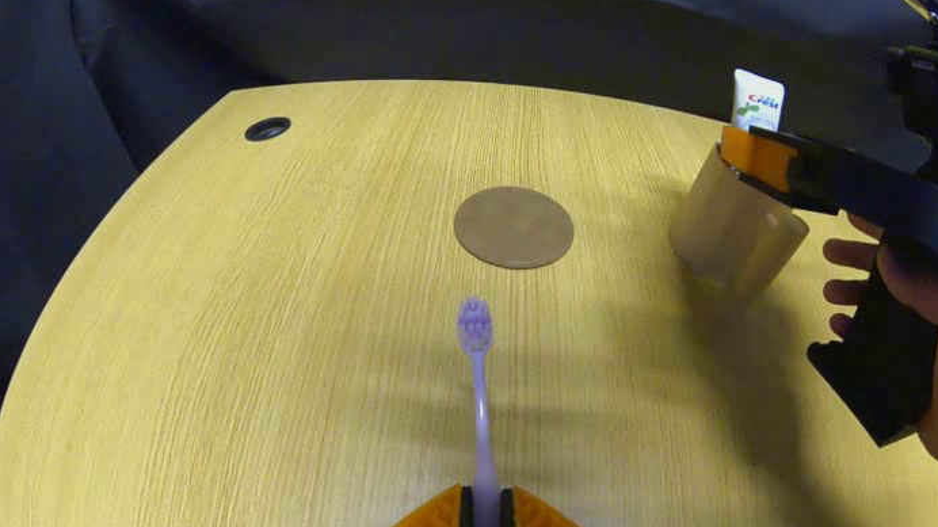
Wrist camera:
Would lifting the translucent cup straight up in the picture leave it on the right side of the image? Yes
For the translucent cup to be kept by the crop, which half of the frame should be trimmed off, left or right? Left
